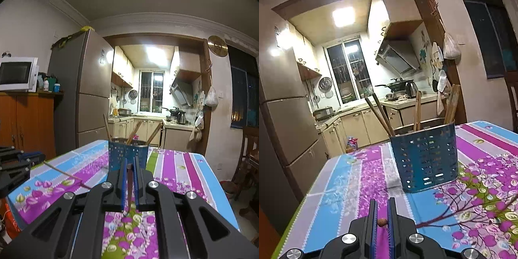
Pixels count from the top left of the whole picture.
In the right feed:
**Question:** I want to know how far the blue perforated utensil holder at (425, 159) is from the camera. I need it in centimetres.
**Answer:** 37.9 centimetres.

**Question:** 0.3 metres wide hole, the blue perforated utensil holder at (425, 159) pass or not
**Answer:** Yes.

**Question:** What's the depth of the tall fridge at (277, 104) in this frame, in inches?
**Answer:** 32.0 inches.

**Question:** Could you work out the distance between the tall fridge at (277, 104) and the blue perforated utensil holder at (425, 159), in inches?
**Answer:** 32.8 inches.

